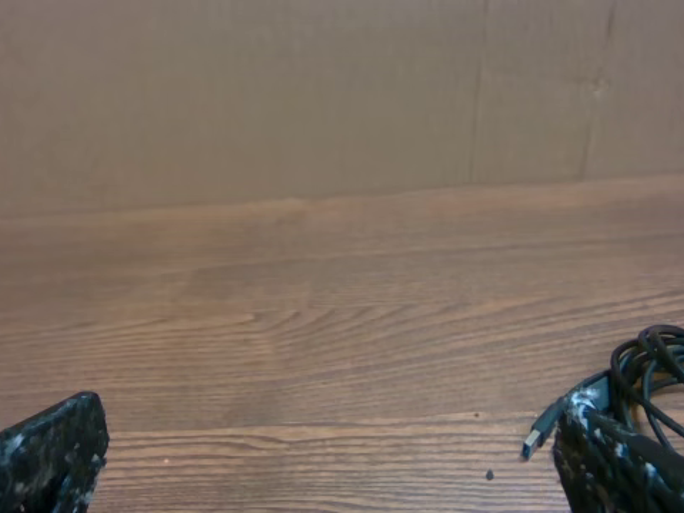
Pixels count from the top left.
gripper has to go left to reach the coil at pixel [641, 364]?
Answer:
No
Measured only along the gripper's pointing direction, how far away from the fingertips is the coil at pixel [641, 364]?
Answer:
0.163 m
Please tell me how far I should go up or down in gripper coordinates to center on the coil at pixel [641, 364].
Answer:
Down: 0.117 m
